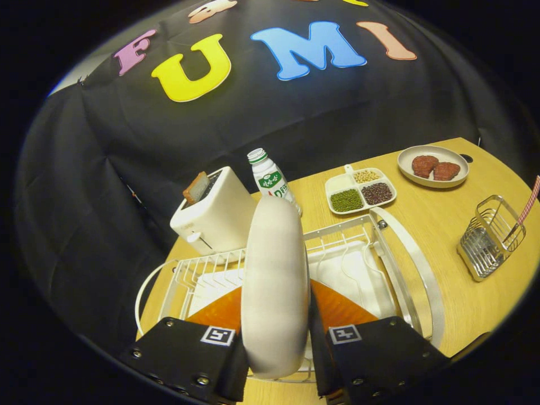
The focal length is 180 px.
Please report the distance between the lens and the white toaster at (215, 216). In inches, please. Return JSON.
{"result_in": 12.6}
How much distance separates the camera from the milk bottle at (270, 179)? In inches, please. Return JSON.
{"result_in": 13.9}
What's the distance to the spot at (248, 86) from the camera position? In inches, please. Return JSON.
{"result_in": 20.4}
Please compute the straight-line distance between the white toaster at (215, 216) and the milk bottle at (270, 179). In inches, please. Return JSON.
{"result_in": 5.2}
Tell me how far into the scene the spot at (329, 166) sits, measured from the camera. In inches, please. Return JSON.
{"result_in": 25.9}
